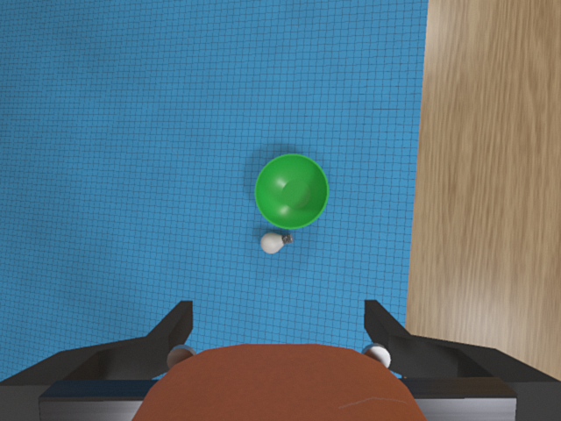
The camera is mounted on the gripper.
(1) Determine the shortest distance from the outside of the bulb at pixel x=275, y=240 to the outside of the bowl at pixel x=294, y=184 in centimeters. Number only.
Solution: 1.1
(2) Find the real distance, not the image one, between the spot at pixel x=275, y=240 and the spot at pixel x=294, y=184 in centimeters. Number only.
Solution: 8.6
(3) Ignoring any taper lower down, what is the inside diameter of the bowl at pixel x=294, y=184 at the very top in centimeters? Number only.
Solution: 9.6
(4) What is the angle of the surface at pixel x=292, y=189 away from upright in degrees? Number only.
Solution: 90
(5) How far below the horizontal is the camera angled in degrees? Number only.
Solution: 76
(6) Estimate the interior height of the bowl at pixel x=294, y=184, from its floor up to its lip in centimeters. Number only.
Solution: 3.6
